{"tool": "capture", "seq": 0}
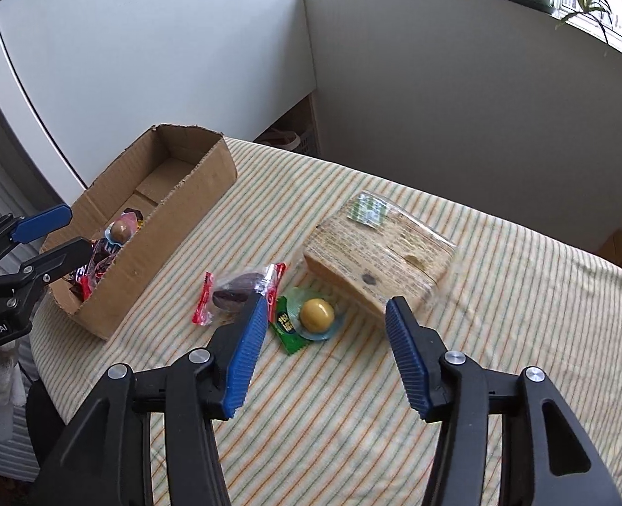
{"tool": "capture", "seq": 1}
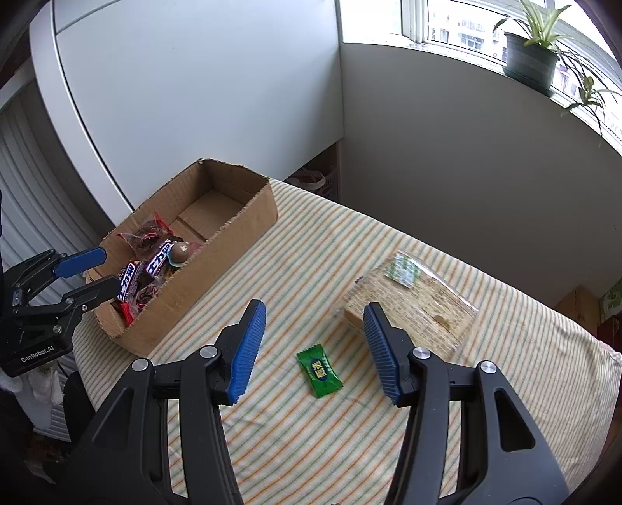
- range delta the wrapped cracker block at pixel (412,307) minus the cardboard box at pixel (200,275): -1.7 in.
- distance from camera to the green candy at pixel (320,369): 7.5 in.
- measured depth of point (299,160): 23.7 in.
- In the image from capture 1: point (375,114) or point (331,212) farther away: Point (375,114).
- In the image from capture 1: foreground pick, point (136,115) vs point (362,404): Point (362,404).
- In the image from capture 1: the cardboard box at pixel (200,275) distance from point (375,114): 24.0 in.
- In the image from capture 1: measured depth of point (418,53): 15.1 in.
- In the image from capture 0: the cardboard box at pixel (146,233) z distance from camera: 9.3 in.
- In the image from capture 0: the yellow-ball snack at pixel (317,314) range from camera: 8.5 in.
